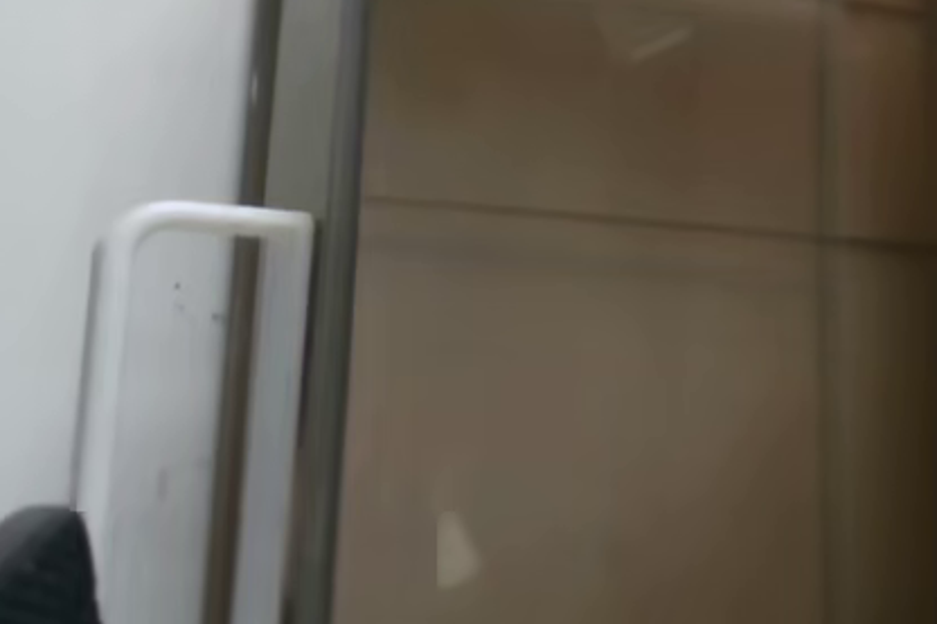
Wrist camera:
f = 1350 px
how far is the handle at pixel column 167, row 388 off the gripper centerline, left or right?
Roughly 9.2 centimetres to the left for the handle at pixel column 167, row 388.

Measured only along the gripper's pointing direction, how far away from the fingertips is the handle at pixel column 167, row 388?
Roughly 15.8 centimetres ahead of the tips.

